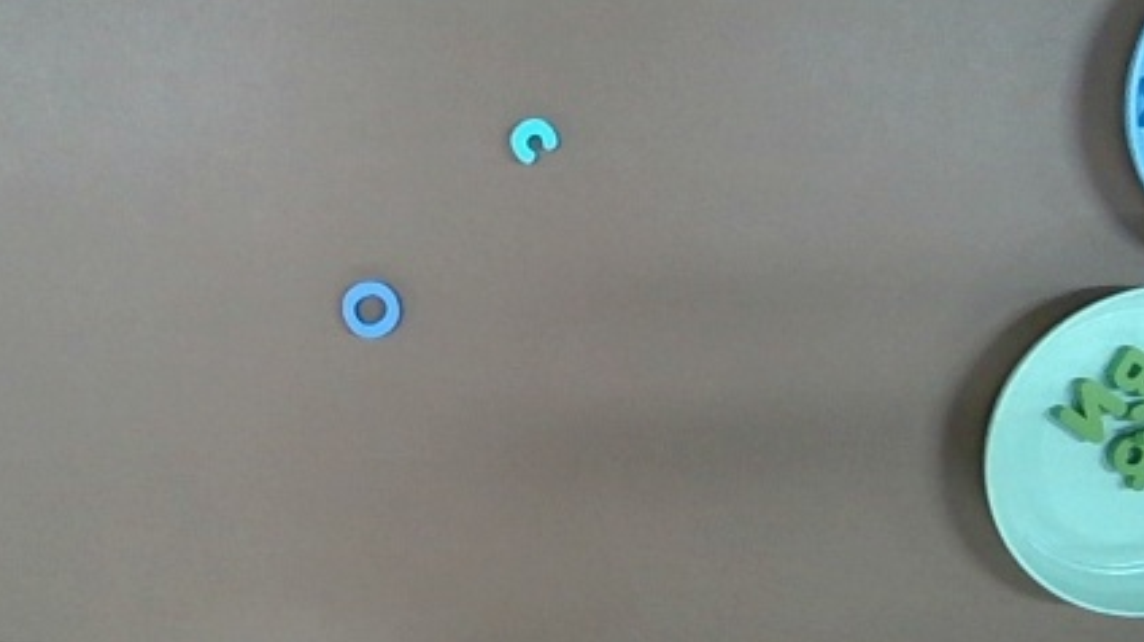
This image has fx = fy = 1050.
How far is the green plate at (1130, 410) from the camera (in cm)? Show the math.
Real size ≈ 19.5 cm
Edge pixels: (1130, 292), (1130, 616)
Size in the image = 616 - 292 = 324 px
Distance from the camera = focal length * real size / size in the image = 1050 * 19.5 / 324 = 63.2 cm
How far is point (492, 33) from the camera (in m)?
0.584
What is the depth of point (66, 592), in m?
0.632
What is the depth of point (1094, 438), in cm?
61.0
